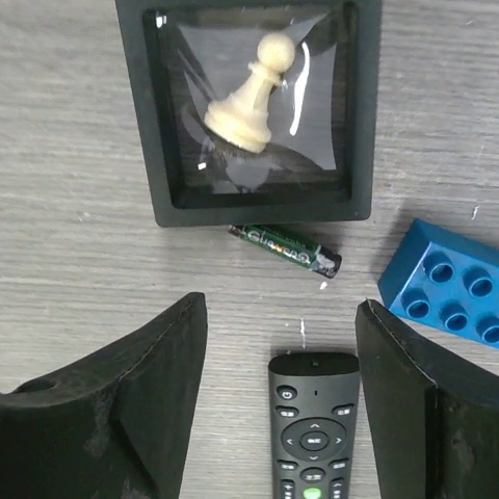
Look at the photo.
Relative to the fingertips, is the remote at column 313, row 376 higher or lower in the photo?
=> Lower.
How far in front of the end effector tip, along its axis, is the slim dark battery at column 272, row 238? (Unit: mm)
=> 23 mm.
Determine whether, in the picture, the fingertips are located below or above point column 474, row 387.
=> Above.
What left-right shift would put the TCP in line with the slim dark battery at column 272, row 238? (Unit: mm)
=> Left by 3 mm.
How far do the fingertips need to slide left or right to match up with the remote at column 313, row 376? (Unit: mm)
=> Right by 13 mm.
